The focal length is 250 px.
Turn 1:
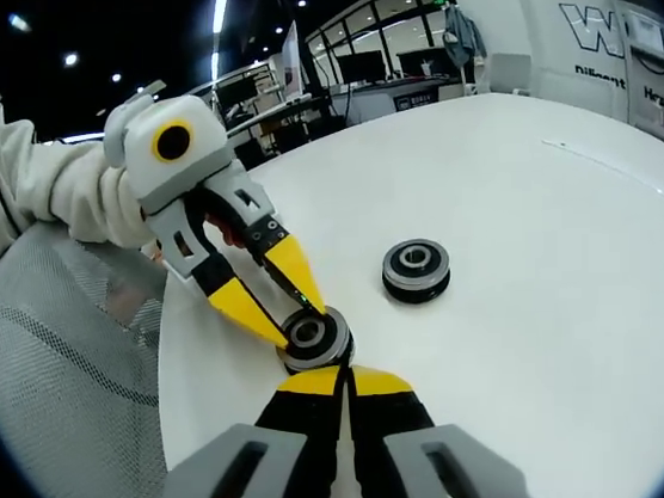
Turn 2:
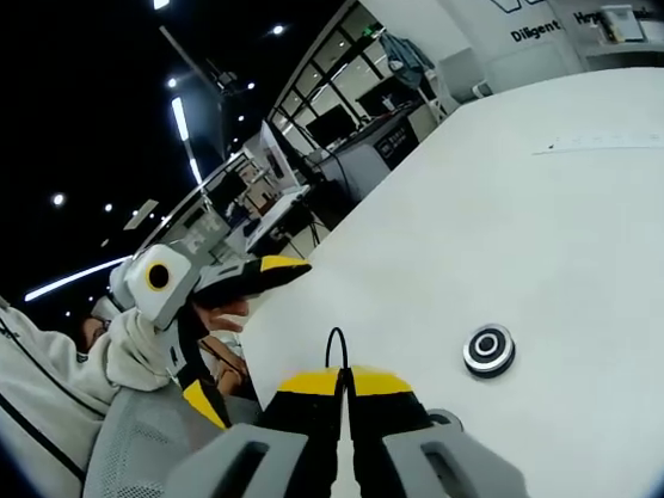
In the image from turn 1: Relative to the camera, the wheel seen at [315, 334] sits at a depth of 13 cm.
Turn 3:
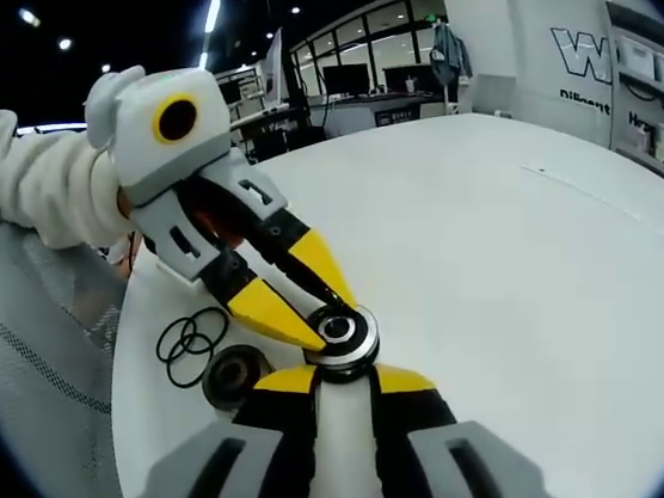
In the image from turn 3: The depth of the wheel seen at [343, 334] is 12 cm.
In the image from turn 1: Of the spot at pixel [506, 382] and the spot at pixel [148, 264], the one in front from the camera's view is the spot at pixel [506, 382].
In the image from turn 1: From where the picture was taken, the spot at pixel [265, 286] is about 20 cm away.
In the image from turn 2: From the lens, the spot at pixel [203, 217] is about 478 cm away.
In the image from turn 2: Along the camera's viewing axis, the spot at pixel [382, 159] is 205 cm out.
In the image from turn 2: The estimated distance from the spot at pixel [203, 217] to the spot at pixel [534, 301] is 547 cm.
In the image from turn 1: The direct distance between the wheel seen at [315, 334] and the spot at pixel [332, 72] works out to 535 cm.
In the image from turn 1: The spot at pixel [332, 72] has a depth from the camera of 412 cm.
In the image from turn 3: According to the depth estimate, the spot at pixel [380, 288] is 17 cm from the camera.
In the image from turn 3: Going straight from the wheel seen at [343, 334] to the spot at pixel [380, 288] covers 6 cm.
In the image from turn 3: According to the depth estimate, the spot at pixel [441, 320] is 13 cm from the camera.
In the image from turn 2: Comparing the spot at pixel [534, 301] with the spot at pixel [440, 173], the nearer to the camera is the spot at pixel [534, 301].
